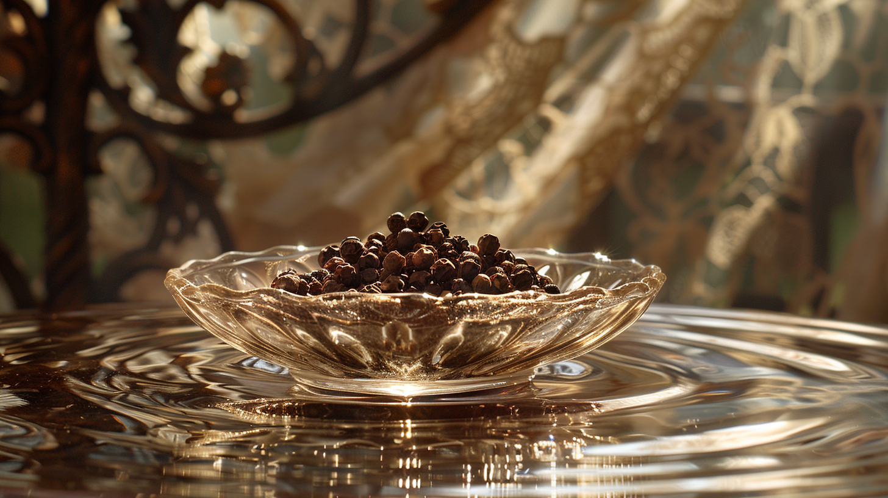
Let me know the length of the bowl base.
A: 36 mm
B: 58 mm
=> B
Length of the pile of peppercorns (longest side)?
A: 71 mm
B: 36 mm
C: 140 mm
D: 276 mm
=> A
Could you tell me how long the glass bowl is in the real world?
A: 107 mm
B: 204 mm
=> A
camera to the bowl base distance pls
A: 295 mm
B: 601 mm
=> A
